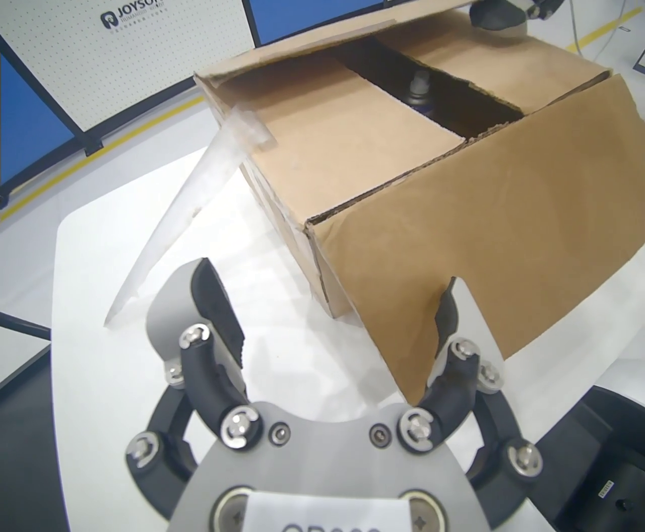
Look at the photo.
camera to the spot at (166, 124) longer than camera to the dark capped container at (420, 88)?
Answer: Yes
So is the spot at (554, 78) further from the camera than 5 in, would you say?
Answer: Yes
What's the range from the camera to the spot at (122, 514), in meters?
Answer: The depth is 0.200 m.
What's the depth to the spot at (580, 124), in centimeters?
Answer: About 14.7 cm.
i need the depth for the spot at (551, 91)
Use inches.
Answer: 6.6 in, roughly.
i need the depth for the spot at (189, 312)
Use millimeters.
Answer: That's 84 mm.
